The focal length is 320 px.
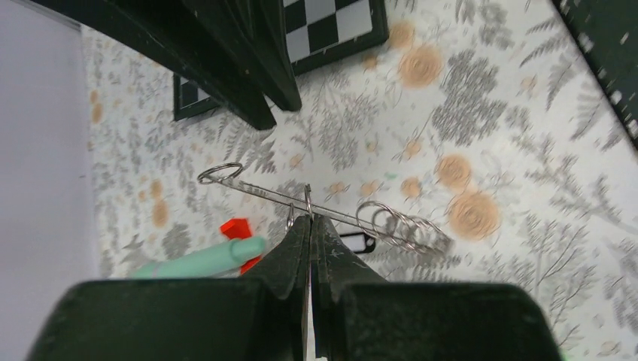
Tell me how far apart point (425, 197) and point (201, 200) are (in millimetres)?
299

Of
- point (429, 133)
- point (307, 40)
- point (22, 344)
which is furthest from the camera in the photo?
point (22, 344)

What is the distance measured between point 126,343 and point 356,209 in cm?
30.1

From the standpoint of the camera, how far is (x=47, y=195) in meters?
0.556

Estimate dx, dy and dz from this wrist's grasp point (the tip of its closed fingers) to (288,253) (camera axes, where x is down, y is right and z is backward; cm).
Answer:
(0.2, -0.7, 5.2)

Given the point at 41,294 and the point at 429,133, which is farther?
the point at 41,294

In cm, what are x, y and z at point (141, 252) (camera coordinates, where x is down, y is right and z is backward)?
(10.6, -27.8, -49.9)

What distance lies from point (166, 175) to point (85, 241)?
246 millimetres

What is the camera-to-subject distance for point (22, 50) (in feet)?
1.979

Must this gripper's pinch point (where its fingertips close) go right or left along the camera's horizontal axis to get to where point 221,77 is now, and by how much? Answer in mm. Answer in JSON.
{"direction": "left", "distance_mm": 42}

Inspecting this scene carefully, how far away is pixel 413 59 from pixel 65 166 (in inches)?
25.21

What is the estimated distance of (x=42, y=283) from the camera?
1.673 feet

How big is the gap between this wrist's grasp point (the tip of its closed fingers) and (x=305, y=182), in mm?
212

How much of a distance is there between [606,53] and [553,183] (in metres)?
0.102

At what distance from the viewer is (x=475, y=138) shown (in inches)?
10.85

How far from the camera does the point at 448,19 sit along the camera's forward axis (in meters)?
0.298

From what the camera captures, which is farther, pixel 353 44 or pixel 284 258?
pixel 353 44

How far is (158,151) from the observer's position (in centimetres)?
50.5

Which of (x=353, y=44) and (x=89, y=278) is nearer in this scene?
(x=353, y=44)

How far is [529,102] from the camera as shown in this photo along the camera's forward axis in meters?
0.258

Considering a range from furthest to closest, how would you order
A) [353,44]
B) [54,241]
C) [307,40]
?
[54,241], [307,40], [353,44]

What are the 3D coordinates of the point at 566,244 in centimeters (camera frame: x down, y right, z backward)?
(4.5, 18.2, -23.7)

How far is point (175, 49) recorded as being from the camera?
0.126 m

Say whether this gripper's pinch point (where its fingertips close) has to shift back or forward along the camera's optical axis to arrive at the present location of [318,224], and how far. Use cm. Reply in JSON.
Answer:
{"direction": "back", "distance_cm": 2.1}

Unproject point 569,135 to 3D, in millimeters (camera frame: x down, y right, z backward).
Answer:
(-37, 189, -243)

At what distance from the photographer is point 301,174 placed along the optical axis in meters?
0.363

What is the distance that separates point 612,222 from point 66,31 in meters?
0.952
